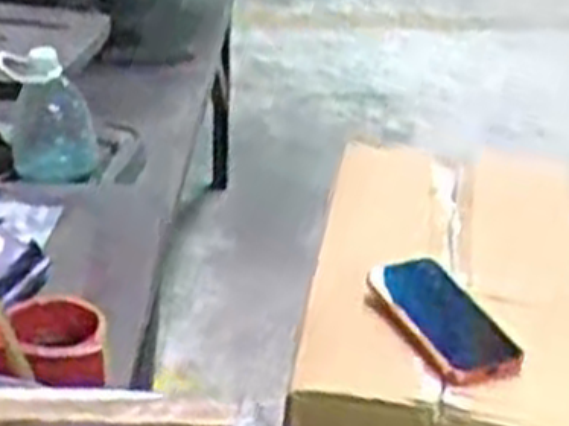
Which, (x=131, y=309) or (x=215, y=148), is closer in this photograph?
(x=131, y=309)

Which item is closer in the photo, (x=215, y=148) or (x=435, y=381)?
(x=435, y=381)

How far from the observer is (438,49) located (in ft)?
8.07

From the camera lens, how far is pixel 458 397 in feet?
3.29

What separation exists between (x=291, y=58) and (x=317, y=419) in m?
1.78

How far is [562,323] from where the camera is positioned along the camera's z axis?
1.24m

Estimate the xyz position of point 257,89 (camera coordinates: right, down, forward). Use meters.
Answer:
(-0.064, -0.298, 2.886)

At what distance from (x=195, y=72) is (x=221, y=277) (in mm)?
395

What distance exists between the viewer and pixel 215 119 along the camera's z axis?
2.51 meters

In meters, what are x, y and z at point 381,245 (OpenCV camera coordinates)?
(0.098, 0.033, 1.247)

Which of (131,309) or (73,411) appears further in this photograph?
(131,309)

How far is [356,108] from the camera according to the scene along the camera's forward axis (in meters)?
2.64

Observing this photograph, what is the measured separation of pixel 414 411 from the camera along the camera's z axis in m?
0.99

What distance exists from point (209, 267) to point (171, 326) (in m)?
0.14

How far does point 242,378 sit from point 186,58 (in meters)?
0.62

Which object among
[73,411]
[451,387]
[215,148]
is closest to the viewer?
[73,411]

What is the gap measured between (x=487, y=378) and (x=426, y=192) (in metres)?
0.24

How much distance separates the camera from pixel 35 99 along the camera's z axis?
53.45 inches

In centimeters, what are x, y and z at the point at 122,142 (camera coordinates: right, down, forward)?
(-23.8, -10.4, 175.2)

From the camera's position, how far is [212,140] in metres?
2.45

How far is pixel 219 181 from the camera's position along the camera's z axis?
253.3 cm

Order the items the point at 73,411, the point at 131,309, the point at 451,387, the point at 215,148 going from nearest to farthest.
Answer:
1. the point at 73,411
2. the point at 451,387
3. the point at 131,309
4. the point at 215,148

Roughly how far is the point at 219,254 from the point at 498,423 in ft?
3.71
